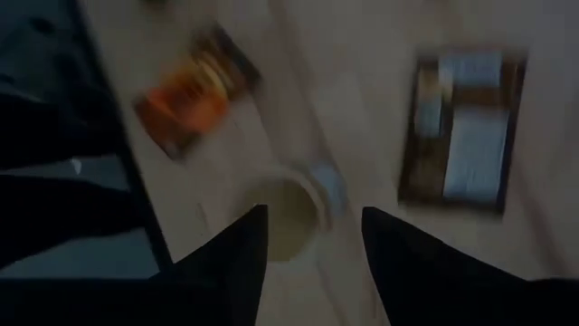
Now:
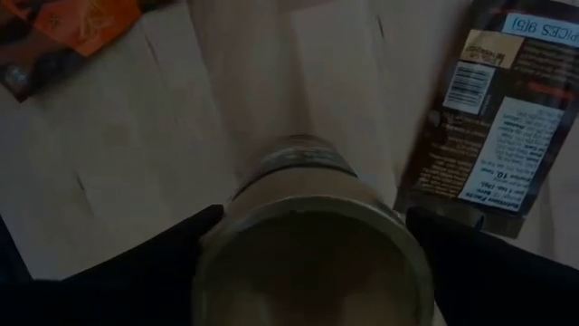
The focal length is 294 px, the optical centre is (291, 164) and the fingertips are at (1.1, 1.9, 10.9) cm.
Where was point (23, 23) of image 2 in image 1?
[174, 121]
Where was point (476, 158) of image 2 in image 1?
[446, 160]
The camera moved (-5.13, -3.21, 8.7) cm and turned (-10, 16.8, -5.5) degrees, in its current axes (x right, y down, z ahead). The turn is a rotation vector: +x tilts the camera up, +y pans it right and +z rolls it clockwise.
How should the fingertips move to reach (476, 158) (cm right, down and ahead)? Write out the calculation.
In image 1: (446, 160)
Lens distortion: small
With the camera's turn undone = (446, 160) rotated by (10, -16.8, 5.5) degrees = (351, 121)
Disparity in x = 351 - 476 = -125 px
Pixels from centre = 351 - 291 = 60 px
Depth = (focal length * move right - pixels from centre * move ahead) / disparity = (294 * (-5.13) - 60 * 8.7) / (-125) = (-1508.22 - 522) / (-125) = -2030.22 / (-125) = 16.2 cm
Right of the camera = (x - centre x) * depth / focal length = (476 - 291) * 16.2 / 294 = 10.2 cm
Down from the camera = (y - centre y) * depth / focal length = (158 - 164) * 16.2 / 294 = -0.3 cm
Offset = (right, down, depth) - fingertips = (10.2, -0.3, 16.2) - (1.1, 1.9, 10.9) = (9.1, -2.2, 5.3) cm
Would closing now pinch that exact spot? no
